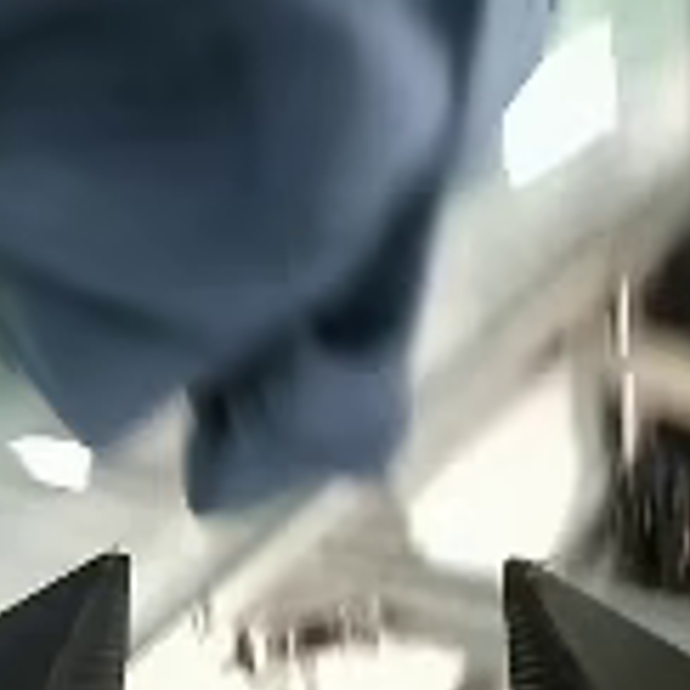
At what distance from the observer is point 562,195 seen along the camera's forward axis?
1.681ft

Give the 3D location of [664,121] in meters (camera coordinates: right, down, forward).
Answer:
(0.136, -0.096, 0.586)

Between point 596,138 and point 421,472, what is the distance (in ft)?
0.549

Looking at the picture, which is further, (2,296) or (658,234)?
(658,234)

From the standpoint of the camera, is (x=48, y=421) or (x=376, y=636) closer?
(x=48, y=421)

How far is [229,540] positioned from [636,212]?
10.98 inches

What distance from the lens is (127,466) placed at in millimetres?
328

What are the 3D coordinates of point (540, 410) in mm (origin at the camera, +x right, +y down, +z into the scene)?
(73, 25, 512)

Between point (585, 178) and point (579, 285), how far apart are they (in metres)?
0.042

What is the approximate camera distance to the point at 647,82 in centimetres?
56.7

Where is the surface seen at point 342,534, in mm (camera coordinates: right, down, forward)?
(-1, 57, 407)

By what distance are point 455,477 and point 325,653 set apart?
0.086 m

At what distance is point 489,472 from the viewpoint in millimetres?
483

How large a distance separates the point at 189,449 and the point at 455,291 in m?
0.142

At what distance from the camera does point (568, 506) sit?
1.784ft

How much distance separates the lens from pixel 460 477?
46.6 cm

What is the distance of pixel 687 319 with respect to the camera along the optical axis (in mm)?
560

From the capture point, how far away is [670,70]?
584mm

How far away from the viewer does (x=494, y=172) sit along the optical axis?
0.466 metres

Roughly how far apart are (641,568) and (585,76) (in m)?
0.226

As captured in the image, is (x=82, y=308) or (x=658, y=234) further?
(x=658, y=234)
